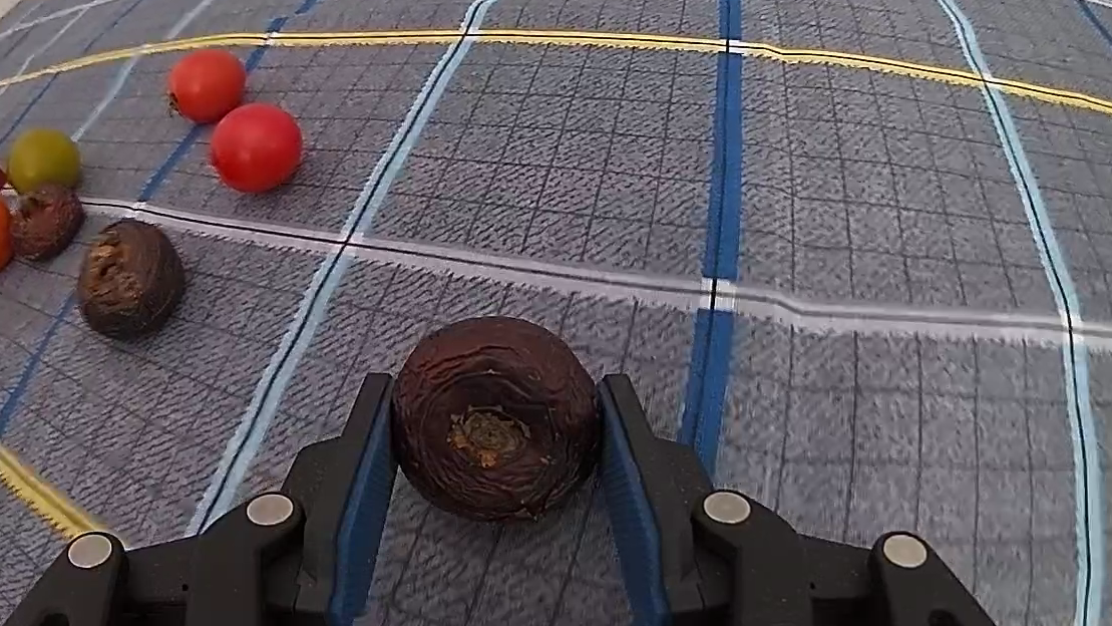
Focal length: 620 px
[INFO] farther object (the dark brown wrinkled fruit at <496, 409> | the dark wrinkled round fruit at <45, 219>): the dark wrinkled round fruit
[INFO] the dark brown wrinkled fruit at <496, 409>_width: 3.7 cm
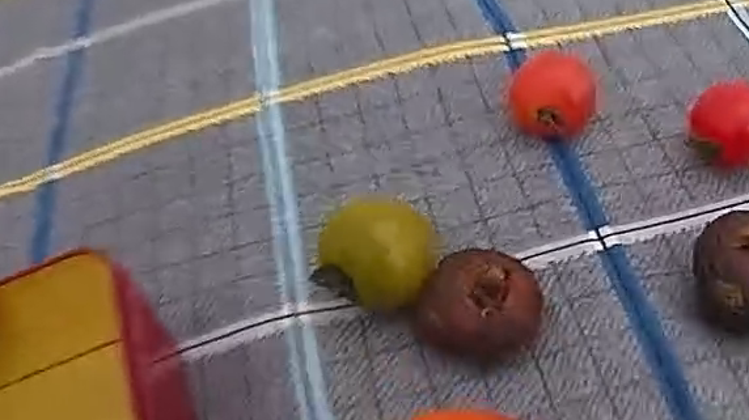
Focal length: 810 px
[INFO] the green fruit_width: 3.6 cm
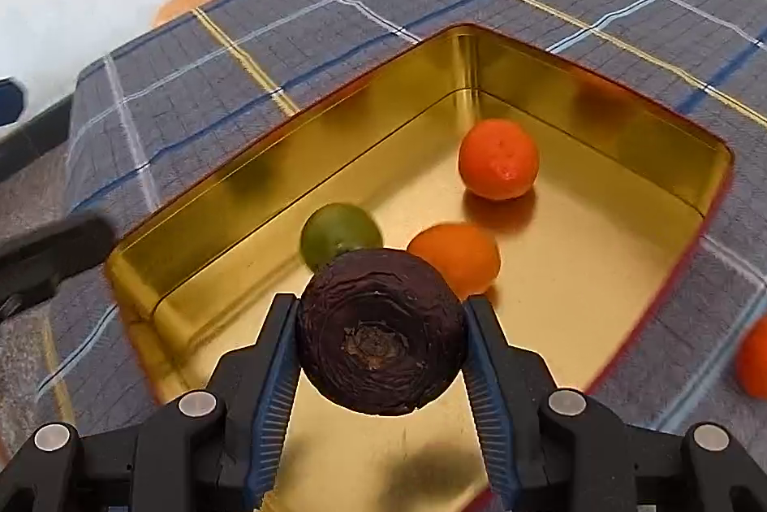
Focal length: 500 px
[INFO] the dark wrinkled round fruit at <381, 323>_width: 3.7 cm
